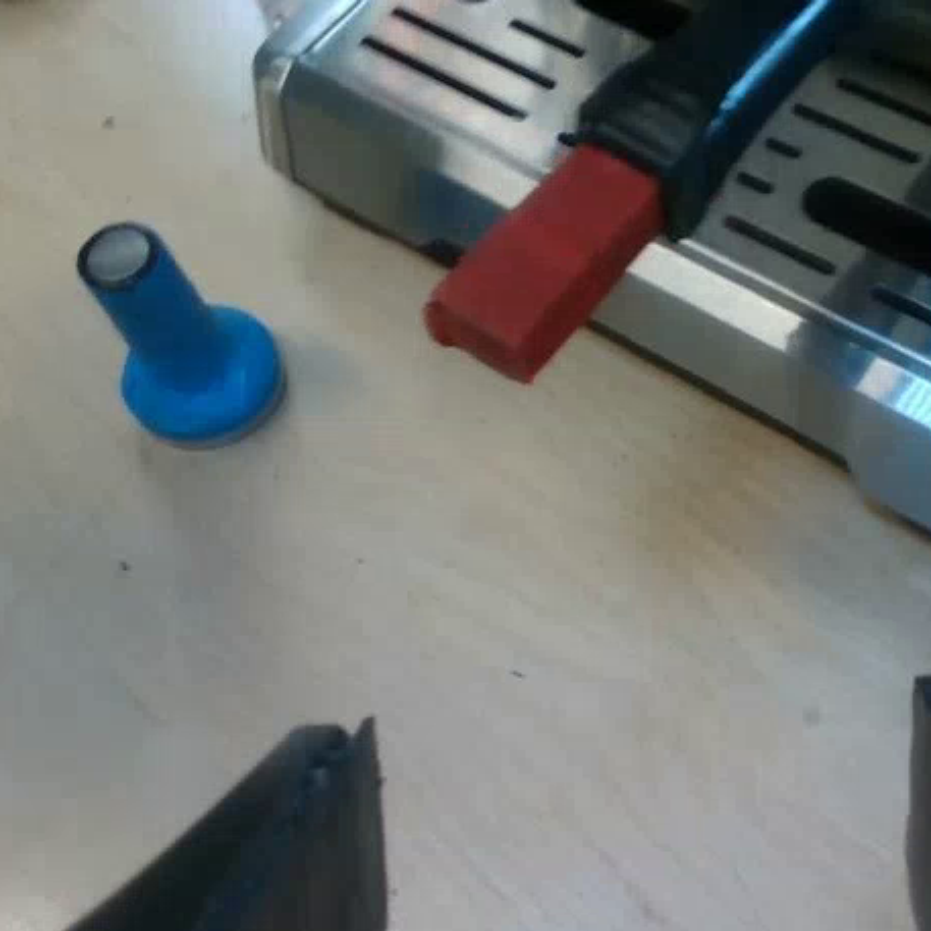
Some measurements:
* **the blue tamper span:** 7.3 cm
